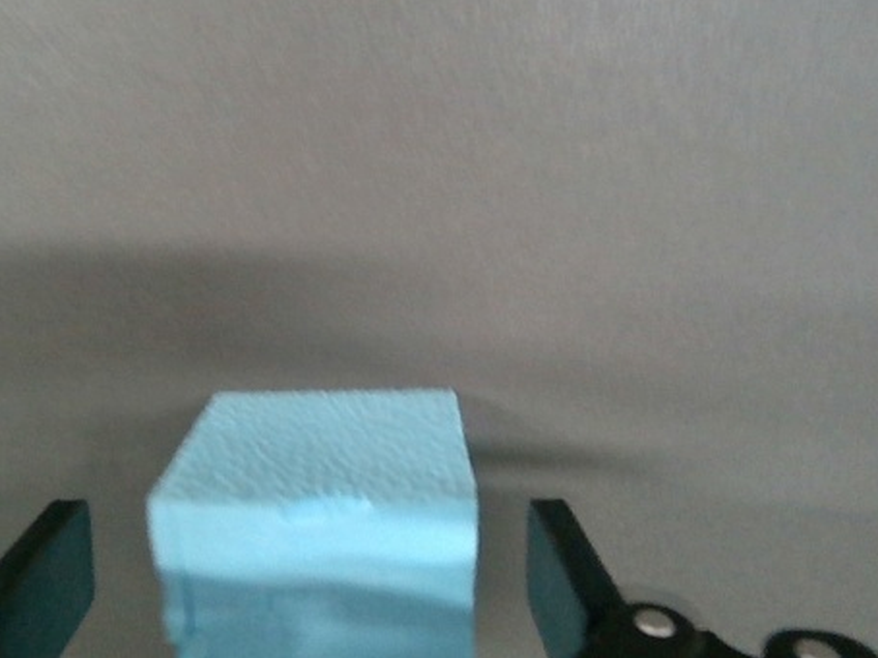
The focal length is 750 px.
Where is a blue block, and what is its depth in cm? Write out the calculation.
Pixel: (314, 511)
Endpoints: (155, 557), (474, 557)
Apparent size = 474 - 155 = 319 px
Actual size: about 5.4 cm
Distance = focal length * actual size / apparent size = 750 * 5.4 / 319 = 12.7 cm
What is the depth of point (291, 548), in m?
0.126
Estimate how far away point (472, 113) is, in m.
0.176
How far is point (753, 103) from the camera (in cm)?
17.4
